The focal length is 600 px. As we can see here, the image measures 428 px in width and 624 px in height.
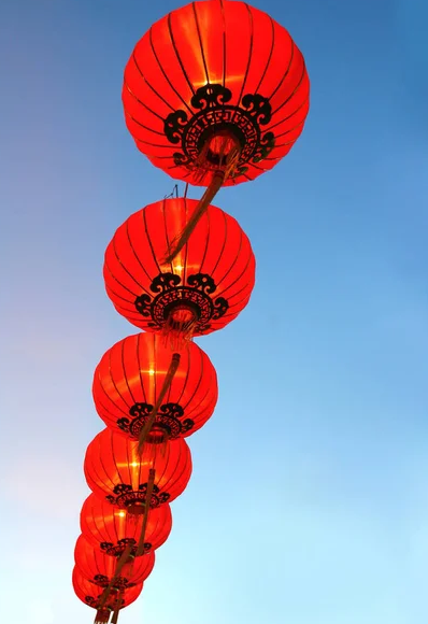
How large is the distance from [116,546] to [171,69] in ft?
11.8

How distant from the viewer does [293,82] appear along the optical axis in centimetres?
283

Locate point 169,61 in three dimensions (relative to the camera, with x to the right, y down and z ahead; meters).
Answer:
(-0.20, -1.13, 2.70)

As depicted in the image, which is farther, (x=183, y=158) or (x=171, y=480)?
(x=171, y=480)

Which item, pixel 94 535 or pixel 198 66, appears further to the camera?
pixel 94 535

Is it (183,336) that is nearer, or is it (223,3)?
(223,3)

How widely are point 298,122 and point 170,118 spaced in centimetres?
65

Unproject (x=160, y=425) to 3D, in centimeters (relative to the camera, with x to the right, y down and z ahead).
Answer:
(-35, 74, 388)

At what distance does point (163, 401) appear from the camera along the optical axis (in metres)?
3.81

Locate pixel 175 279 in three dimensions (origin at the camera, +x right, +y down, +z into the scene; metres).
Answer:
(-0.21, -0.18, 3.31)

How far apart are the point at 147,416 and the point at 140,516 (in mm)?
989

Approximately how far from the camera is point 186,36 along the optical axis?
2.67 meters

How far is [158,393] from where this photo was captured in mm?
3729

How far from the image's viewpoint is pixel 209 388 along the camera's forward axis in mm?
3968

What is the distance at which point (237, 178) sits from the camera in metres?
3.31

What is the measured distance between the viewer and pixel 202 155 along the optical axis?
2940 mm

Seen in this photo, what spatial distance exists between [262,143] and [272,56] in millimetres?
422

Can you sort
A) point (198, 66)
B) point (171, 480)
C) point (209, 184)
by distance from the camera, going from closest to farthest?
1. point (198, 66)
2. point (209, 184)
3. point (171, 480)

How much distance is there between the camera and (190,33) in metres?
2.67

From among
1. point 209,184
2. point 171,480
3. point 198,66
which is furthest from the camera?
point 171,480

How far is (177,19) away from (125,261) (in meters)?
1.26

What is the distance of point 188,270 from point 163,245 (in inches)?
7.6

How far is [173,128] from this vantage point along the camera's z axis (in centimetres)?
287
